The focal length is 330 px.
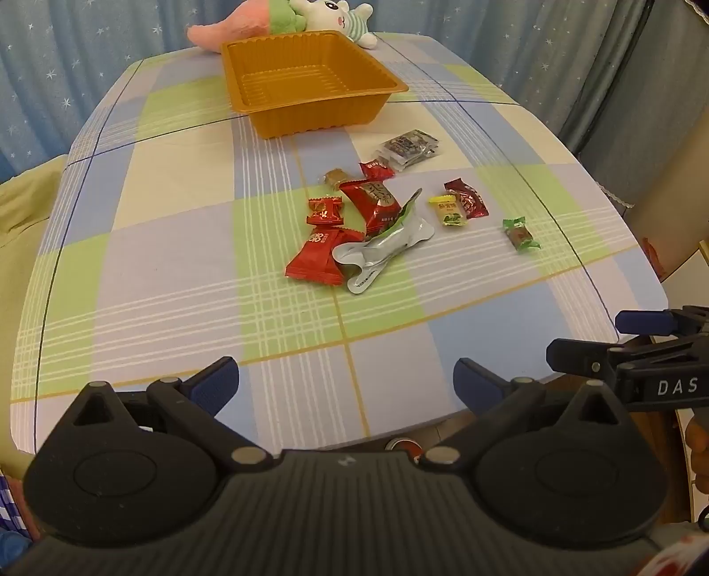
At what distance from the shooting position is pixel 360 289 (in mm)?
279

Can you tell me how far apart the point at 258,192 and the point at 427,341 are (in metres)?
0.23

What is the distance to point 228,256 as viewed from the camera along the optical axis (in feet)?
0.95

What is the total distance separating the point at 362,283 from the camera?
280mm

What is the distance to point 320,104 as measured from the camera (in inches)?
13.66

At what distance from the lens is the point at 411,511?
1.77 inches

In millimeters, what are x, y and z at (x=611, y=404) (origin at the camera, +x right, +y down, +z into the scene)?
(74, 35, 65)

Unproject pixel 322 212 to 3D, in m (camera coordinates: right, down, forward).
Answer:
(-0.022, -0.063, 0.299)

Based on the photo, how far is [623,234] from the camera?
0.36 meters

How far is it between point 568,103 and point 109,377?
1.61 m

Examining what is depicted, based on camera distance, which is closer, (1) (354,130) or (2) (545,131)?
(1) (354,130)

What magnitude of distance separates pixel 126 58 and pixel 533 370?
1.06 m

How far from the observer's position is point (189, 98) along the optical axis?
0.44 meters

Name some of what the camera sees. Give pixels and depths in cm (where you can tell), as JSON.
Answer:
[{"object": "silver pouch", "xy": [385, 247], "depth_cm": 28.3}, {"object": "dark red candy", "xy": [467, 198], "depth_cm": 33.4}, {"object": "empty orange plastic tray", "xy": [309, 110], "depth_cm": 35.3}, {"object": "clear dark packet", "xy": [409, 148]}, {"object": "green candy", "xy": [521, 234], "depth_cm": 31.4}, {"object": "white rabbit", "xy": [336, 17], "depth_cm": 50.5}]

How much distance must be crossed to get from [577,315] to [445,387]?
17.4cm

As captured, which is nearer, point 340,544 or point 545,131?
point 340,544

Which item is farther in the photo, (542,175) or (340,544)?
(542,175)

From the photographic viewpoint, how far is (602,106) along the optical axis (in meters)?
0.92
